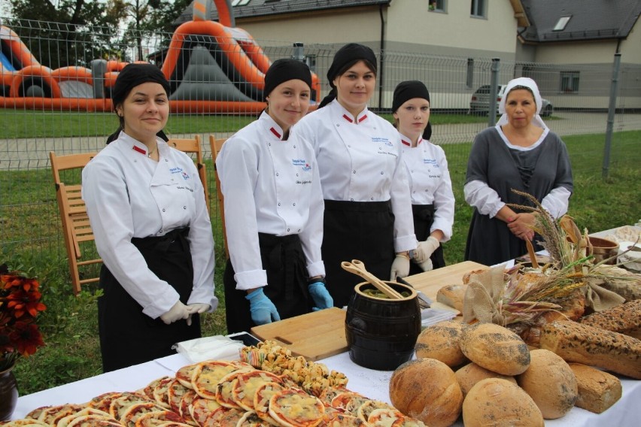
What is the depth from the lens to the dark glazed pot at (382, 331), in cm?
174.4
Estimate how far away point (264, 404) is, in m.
1.344
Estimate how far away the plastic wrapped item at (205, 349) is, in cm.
185.4
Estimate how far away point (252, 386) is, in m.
1.401
